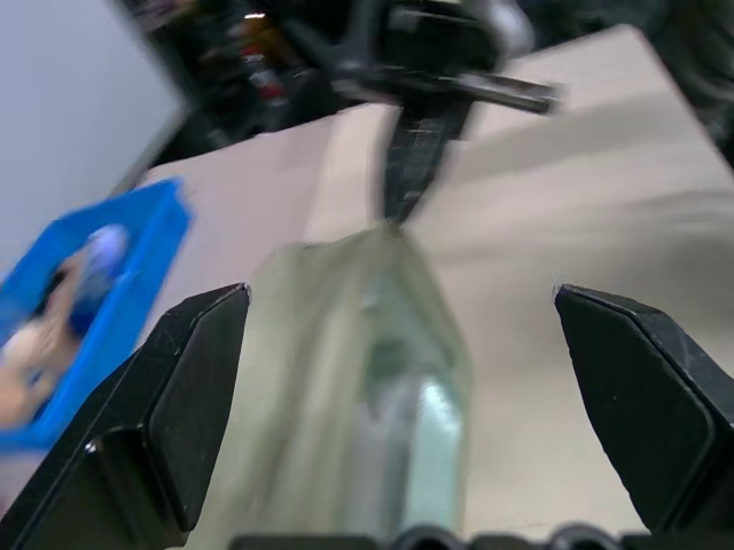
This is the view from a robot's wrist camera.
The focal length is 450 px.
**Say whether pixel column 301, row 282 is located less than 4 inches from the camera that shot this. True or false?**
False

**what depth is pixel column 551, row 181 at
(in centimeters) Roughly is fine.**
41

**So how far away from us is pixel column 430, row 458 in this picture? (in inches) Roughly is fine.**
9

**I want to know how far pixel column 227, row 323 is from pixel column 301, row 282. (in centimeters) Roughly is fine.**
12

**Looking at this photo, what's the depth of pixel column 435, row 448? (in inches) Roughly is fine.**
9

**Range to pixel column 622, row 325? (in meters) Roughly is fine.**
0.08

